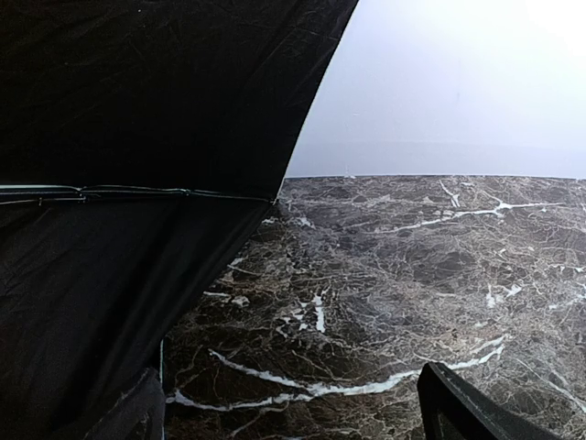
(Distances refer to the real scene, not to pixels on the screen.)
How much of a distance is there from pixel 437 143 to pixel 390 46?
0.512 feet

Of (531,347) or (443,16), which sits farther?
(443,16)

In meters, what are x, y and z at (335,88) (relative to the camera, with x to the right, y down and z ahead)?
(0.070, -0.184, 0.406)

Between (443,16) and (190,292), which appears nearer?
(190,292)

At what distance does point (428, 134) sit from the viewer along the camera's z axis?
0.413 m

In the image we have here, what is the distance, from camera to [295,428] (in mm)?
169

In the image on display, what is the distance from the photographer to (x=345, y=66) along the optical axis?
386 mm

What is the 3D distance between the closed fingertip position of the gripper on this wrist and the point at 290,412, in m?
0.112

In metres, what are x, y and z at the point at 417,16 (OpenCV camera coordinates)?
(0.172, -0.266, 0.326)

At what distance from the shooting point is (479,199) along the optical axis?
13.64 inches

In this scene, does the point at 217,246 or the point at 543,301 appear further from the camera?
the point at 217,246

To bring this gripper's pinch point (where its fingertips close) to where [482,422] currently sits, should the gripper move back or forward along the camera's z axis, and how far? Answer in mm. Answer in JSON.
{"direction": "back", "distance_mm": 38}

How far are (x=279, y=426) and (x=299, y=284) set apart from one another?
13.3cm

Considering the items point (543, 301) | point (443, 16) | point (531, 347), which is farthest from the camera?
point (443, 16)

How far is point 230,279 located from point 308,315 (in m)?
0.090

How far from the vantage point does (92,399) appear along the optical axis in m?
0.181

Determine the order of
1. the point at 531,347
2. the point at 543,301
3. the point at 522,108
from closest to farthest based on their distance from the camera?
the point at 531,347 → the point at 543,301 → the point at 522,108

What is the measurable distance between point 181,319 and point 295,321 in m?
0.102

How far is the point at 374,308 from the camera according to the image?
0.243 m

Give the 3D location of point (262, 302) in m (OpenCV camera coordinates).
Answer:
(-0.020, 0.071, 0.267)

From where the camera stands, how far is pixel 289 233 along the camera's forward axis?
0.349m

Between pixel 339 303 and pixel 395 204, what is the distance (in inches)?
6.57

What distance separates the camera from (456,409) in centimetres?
6.6

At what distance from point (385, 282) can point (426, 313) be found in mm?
48

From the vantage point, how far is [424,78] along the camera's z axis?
371 mm

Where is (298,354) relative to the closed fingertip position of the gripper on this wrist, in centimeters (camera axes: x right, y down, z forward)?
(0.8, 4.4, 12.6)

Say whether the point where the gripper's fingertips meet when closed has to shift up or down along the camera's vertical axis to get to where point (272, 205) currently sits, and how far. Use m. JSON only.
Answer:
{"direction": "up", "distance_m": 0.074}
